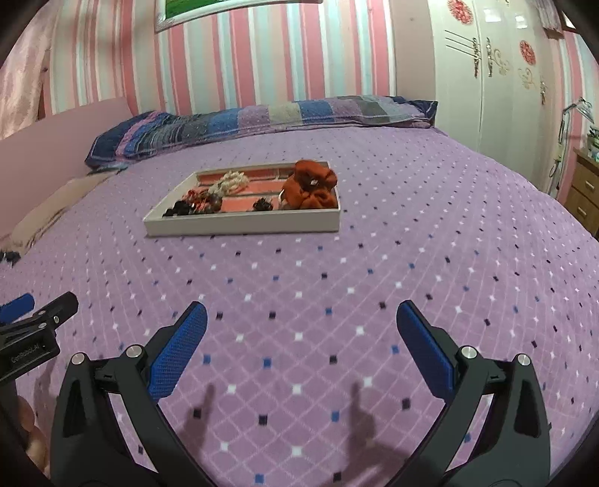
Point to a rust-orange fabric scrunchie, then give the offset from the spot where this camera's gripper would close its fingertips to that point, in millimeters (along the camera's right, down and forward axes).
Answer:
(313,185), offset (19, -112, 199)

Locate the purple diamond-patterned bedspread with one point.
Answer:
(412, 262)

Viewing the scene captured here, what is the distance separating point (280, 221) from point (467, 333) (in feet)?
0.864

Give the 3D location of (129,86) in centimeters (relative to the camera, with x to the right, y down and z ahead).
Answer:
(-146.7, -131.2, 125.6)

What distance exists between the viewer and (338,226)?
0.319 metres

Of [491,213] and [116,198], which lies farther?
[116,198]

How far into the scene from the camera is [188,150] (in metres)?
0.982

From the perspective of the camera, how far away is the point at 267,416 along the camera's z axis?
5.08 inches

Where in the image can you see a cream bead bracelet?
[230,182]

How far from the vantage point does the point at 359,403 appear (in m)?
0.131

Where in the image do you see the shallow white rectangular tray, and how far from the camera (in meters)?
(243, 225), 0.322 meters

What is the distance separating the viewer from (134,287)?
241 mm

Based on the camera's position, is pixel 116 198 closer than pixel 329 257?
No

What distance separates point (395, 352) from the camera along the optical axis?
0.529 feet

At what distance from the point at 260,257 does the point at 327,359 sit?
15.5 cm

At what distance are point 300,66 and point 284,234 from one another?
5.339 ft

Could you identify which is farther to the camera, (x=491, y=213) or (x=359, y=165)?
(x=359, y=165)

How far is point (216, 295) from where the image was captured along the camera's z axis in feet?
0.756

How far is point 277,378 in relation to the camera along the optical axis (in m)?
0.155

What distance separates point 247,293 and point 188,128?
46.22 inches

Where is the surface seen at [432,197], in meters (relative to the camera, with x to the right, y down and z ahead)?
(0.256, -0.079, 0.388)
